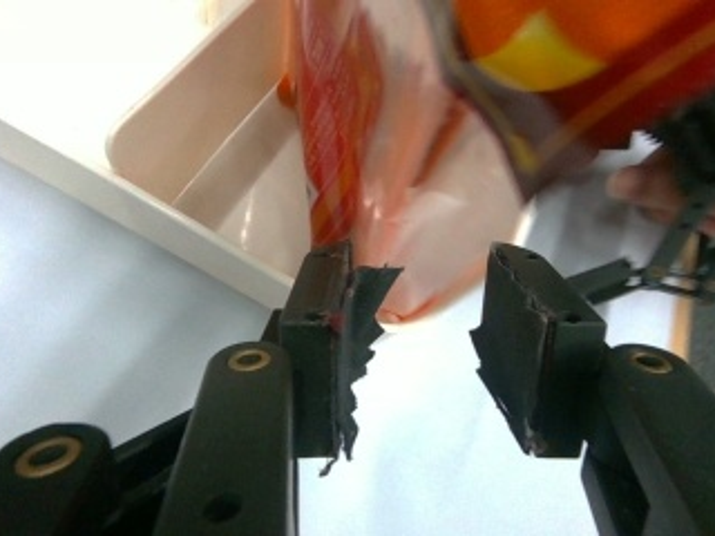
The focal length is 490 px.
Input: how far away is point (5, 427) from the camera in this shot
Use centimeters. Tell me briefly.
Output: The distance from the camera to point (5, 427) is 16.4 centimeters.
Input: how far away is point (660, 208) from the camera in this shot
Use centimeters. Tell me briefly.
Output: The distance from the camera to point (660, 208) is 22.9 centimeters.
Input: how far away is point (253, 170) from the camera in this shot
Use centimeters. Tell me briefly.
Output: The distance from the camera to point (253, 170) is 22.4 centimeters.
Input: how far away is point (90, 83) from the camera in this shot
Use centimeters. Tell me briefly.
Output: The distance from the camera to point (90, 83) is 22.2 centimeters.
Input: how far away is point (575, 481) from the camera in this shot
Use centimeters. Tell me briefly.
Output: The distance from the camera to point (575, 481) is 20.6 centimeters.
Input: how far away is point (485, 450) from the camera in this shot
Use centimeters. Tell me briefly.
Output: The distance from the camera to point (485, 450) is 20.1 centimeters.
